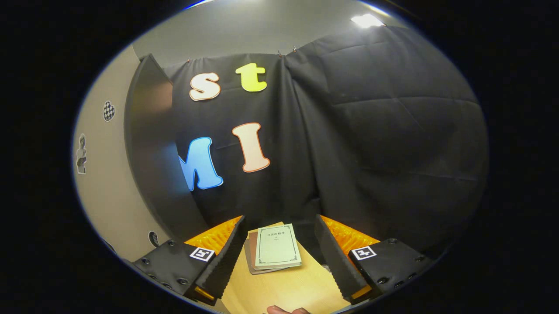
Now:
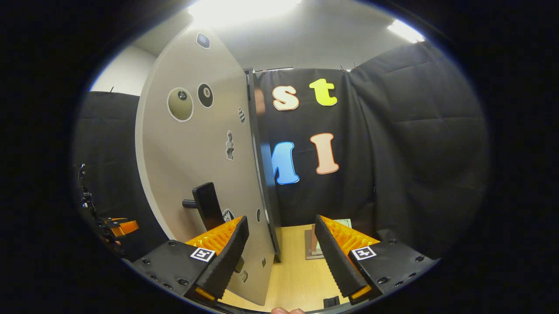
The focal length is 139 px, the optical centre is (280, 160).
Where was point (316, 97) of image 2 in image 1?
[242, 82]
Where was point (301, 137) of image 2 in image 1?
[222, 130]
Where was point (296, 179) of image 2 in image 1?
[219, 180]
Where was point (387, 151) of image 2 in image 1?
[328, 139]
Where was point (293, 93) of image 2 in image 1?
[215, 80]
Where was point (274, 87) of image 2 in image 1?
[194, 75]
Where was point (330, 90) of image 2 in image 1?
[259, 75]
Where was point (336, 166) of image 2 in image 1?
[266, 161]
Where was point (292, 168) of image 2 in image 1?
[213, 168]
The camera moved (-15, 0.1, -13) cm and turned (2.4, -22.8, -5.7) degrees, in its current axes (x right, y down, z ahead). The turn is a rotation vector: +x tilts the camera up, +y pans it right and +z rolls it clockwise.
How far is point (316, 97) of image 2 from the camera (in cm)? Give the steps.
In image 1: (242, 82)
Lens distortion: too large to triangulate
Depth by eye ≈ 91.1 cm
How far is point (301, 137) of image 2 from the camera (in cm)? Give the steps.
In image 1: (222, 130)
Lens distortion: too large to triangulate
Depth by eye ≈ 91.1 cm
